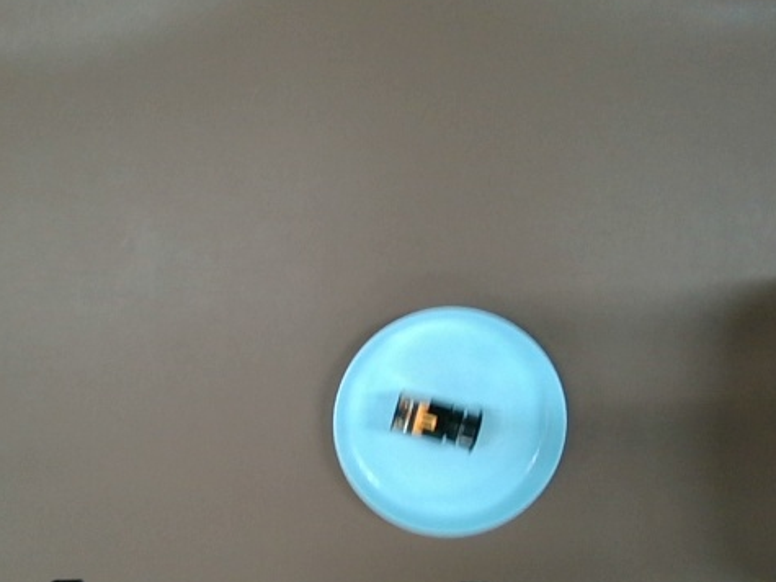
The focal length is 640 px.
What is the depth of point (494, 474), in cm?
52.5
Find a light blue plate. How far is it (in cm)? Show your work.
Location: (468, 358)
Edges: (334, 421), (566, 421)
Size in the image = 566 - 334 = 232 px
Actual size ≈ 18.6 cm
Depth = focal length * actual size / size in the image = 640 * 18.6 / 232 = 51.3 cm
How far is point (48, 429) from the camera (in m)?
0.56
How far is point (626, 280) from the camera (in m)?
0.50
